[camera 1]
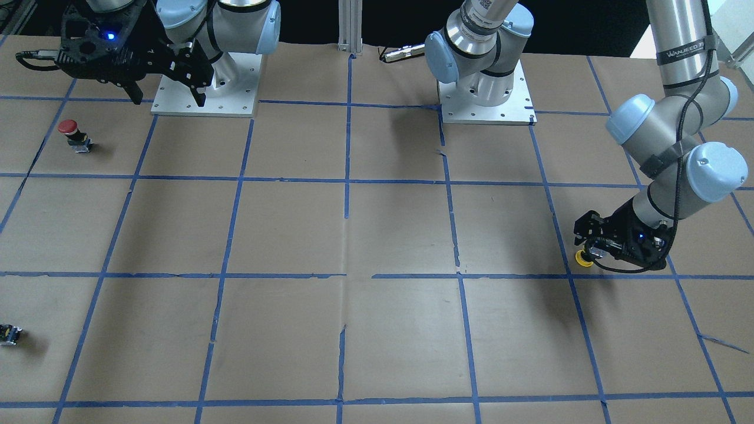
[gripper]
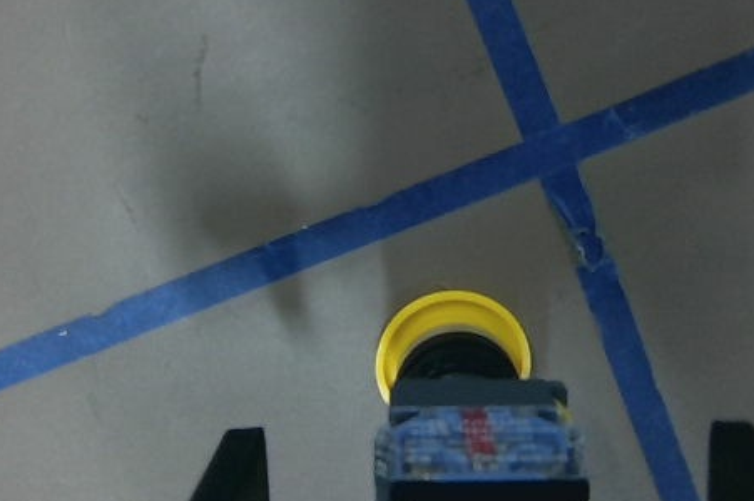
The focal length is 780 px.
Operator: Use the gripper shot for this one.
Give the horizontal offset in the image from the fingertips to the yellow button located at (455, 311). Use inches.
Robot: 0.2 inches to the left, approximately.
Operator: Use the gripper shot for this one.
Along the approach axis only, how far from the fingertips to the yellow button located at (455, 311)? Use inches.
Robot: It's 1.4 inches.
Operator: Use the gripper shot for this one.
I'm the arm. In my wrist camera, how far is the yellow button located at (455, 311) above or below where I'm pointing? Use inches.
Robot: Go 0.7 inches up.
